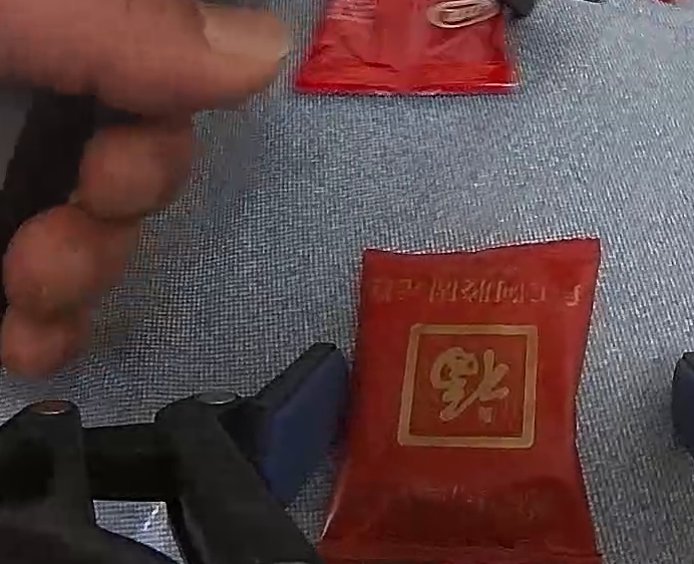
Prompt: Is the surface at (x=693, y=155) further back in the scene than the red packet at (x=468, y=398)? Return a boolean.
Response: true

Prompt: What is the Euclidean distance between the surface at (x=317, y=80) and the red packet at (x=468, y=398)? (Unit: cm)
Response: roughly 11.4 cm

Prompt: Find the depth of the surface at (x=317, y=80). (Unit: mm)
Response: roughly 216 mm

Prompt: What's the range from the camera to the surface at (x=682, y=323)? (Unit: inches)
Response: roughly 6.4 in

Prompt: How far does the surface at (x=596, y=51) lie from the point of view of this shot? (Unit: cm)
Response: roughly 21.1 cm

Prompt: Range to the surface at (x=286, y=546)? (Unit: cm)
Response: roughly 6.9 cm

